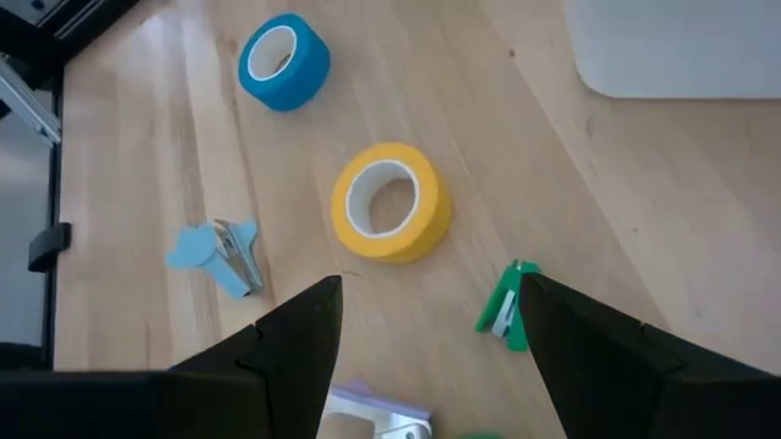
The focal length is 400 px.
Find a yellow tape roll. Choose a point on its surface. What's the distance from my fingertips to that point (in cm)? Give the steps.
Where the fingertips would meet: at (431, 289), depth ≈ 10.9 cm
Yellow tape roll: at (388, 162), depth ≈ 20.9 cm
Ahead = object depth − fingertip depth = 20.9 − 10.9 = 10.0 cm
Right of the fingertips ≈ -1.3 cm
Down from the fingertips ≈ -5.0 cm
Distance = √(ahead² + right² + down²) = √(10.0² + (-1.3)² + (-5.0)²) = 11.3 cm
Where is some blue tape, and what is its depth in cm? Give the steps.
Pixel: (283, 78)
Opposite edges: (253, 95), (315, 33)
Size in the image = √((315 − 253)² + (95 − 33)²) = 88 px
Physical size ≈ 5.9 cm
Distance from the camera = focal length × physical size / size in the image = 400 × 5.9 / 88 = 26.8 cm
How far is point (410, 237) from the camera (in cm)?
19.2
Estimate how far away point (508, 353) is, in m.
0.182
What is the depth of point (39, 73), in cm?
44.9
